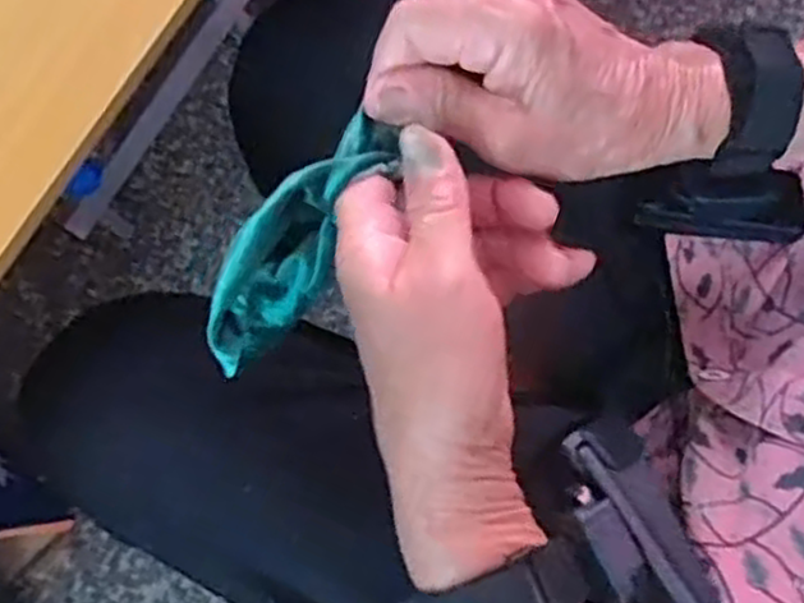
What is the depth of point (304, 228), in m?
0.355
